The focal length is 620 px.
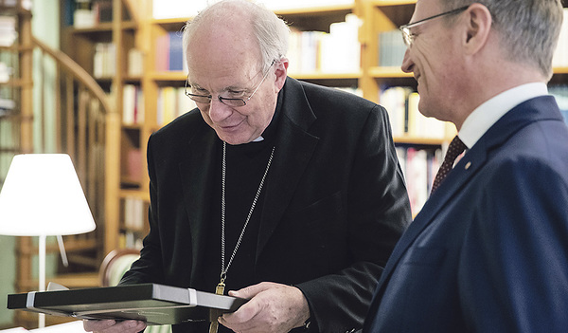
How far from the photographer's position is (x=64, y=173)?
2.63 metres

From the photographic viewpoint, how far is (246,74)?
1372 mm

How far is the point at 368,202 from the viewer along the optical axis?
1.44m

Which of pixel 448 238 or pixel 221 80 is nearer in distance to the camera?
pixel 448 238

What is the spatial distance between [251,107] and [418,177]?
8.42 ft

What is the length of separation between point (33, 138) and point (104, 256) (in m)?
1.20

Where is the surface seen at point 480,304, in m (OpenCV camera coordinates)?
(0.26, 0.18, 0.81)

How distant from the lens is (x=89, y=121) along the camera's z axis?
17.7 feet

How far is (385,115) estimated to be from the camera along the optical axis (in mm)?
1568

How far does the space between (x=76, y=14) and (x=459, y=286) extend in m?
5.57

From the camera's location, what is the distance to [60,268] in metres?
5.82

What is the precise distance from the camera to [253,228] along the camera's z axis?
5.03ft

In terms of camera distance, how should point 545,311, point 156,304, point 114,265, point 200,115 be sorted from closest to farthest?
point 545,311
point 156,304
point 200,115
point 114,265

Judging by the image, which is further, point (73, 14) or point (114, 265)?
point (73, 14)

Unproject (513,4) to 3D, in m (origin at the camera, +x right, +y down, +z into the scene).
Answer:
(0.33, -0.24, 0.91)

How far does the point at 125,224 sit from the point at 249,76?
4099 millimetres

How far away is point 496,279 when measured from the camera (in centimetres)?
79

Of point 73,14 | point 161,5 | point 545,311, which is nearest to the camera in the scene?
point 545,311

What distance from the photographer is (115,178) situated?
5145 millimetres

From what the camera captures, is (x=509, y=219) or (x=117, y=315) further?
(x=117, y=315)

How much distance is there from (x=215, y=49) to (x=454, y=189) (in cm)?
66

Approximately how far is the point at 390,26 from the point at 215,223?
2718 millimetres

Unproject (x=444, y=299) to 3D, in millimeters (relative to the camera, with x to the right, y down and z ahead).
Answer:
(224, 185, 871)
